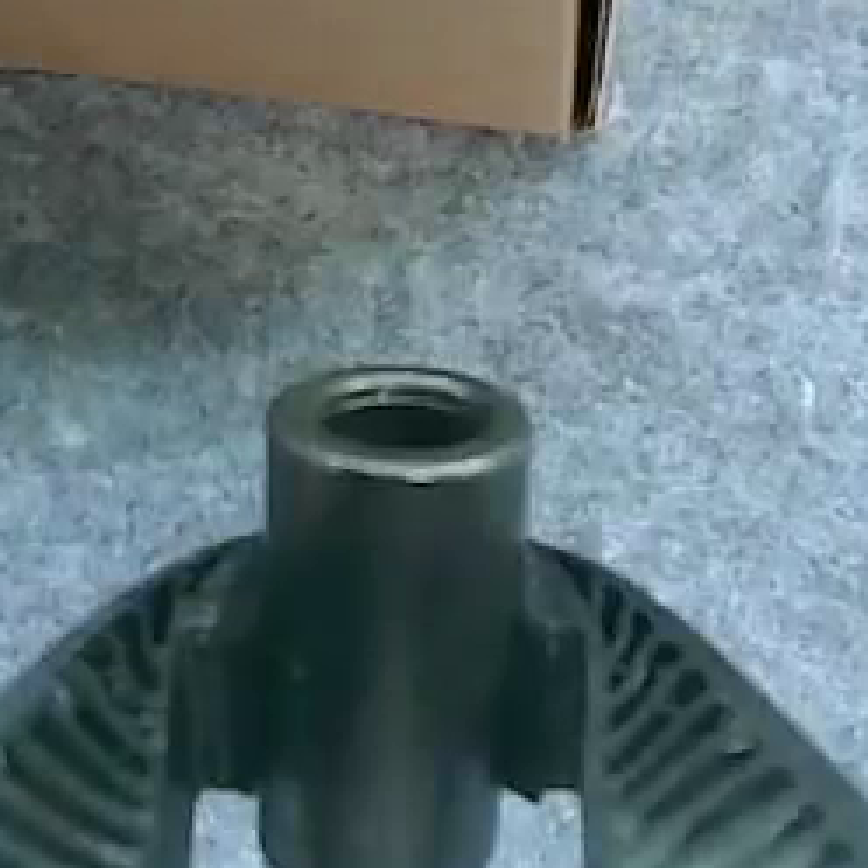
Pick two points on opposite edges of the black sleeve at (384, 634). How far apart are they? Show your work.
Physical span ≈ 1.8 cm
Opposite edges: (264, 631), (509, 639)
Apparent span = √((509 − 264)² + (639 − 631)²) = 245 px
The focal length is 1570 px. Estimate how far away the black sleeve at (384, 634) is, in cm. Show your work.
Depth = focal length × physical span ÷ apparent span = 1570 × 1.8 ÷ 245 = 11.5 cm
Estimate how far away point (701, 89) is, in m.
0.213
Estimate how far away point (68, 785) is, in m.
0.096
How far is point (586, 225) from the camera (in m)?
0.209
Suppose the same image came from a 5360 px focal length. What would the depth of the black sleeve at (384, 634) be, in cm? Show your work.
Depth = focal length × physical span ÷ apparent span = 5360 × 1.8 ÷ 245 = 39.4 cm
